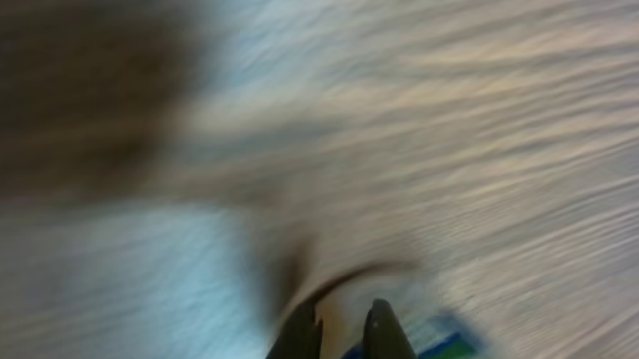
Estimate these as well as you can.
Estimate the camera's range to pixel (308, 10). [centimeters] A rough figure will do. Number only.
10

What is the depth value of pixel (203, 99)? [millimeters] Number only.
97

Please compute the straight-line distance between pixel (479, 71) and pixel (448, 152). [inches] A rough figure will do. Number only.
1

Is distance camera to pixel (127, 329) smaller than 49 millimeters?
no

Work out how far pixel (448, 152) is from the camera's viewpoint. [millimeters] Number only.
132

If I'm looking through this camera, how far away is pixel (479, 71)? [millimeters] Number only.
124

